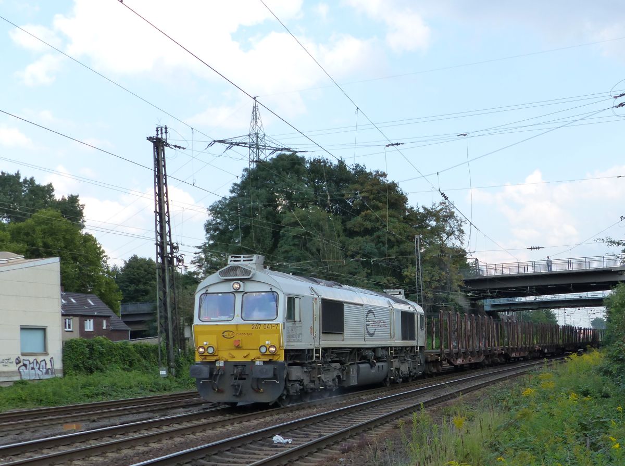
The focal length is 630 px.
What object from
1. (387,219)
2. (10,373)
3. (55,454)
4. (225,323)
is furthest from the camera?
(387,219)

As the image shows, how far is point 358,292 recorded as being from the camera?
22.6 metres

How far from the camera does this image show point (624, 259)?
57094mm

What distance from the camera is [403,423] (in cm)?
1293

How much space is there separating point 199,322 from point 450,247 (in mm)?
45222

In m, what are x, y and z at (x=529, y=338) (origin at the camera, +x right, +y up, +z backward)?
(17.20, -8.34, -50.34)

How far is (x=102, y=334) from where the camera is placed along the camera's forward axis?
5978 cm

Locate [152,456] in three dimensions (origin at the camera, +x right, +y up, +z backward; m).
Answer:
(-2.64, -3.70, -10.51)

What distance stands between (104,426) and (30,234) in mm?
52787

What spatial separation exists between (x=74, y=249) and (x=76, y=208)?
15.5m

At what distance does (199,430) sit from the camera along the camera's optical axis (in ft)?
43.8

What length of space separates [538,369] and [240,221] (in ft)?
116

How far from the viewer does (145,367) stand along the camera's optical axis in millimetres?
29984

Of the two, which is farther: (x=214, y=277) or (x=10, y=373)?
(x=10, y=373)

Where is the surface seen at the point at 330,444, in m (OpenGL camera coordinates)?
(0.34, -3.94, -11.80)

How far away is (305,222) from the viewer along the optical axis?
52.3 meters

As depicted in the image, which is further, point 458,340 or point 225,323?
point 458,340

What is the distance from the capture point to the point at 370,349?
22.8 meters

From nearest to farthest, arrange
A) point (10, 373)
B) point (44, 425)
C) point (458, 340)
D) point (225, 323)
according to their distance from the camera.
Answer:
point (44, 425), point (225, 323), point (10, 373), point (458, 340)

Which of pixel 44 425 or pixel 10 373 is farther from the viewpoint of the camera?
pixel 10 373

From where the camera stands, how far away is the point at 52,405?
805 inches

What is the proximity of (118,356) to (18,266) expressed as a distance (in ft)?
19.8

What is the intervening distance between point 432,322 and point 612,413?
23.4 metres
